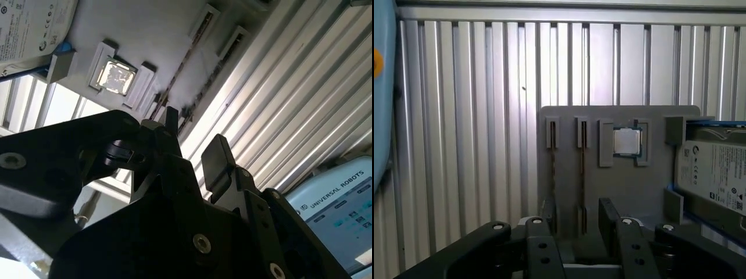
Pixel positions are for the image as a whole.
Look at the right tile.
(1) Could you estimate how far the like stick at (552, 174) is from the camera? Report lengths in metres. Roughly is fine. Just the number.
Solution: 0.29
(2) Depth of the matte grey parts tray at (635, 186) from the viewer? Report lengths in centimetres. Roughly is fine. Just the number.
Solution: 29
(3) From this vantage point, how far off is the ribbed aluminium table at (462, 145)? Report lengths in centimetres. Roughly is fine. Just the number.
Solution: 29
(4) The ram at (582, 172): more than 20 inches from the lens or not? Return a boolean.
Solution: false
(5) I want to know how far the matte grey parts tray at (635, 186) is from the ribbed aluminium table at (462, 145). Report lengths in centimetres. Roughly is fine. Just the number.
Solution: 23
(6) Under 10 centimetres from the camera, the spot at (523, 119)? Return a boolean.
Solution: false
